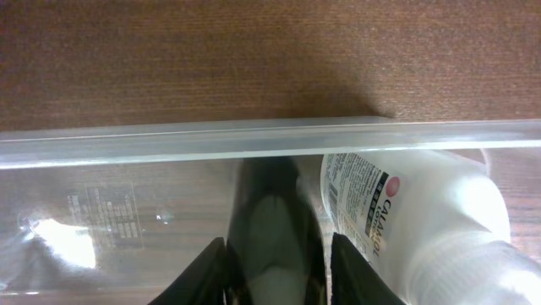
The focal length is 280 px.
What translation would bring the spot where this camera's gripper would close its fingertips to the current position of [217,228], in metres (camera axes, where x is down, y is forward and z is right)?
(0.016, 0.088, -0.033)

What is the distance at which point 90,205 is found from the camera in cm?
17.8

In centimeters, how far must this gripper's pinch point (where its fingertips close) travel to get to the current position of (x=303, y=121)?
9.1

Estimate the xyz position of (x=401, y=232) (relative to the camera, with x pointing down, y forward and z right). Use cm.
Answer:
(2.3, 7.7, 3.8)

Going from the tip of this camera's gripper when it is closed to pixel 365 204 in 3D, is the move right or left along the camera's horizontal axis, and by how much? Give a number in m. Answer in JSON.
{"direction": "right", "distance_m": 0.035}

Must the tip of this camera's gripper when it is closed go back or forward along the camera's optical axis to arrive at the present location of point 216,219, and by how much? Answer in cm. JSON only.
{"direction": "forward", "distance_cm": 8.7}

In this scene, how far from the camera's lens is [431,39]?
0.519 ft

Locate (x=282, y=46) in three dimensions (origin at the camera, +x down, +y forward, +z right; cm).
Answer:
(-6.0, 15.6, 0.8)

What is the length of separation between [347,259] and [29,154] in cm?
8.7

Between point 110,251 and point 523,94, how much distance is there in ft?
0.934

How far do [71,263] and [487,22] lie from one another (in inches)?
12.01

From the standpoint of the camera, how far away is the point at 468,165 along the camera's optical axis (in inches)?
2.96

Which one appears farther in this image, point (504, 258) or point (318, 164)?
point (318, 164)

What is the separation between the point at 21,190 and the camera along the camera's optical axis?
174 mm

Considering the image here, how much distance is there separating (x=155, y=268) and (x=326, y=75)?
0.172 m

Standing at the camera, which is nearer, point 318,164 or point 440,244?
point 440,244

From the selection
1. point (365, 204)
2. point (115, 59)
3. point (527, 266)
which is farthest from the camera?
point (115, 59)

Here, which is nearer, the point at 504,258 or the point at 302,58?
the point at 504,258

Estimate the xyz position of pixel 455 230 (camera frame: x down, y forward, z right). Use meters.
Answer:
(0.020, 0.070, 0.049)

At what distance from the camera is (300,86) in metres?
0.162

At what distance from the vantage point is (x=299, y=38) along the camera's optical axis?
0.156m

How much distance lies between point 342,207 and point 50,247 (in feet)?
0.646

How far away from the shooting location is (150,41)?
155 millimetres

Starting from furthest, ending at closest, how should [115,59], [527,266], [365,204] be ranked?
[115,59]
[365,204]
[527,266]

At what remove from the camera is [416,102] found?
16.7 centimetres

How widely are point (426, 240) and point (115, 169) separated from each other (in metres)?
0.171

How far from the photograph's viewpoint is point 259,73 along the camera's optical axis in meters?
0.160
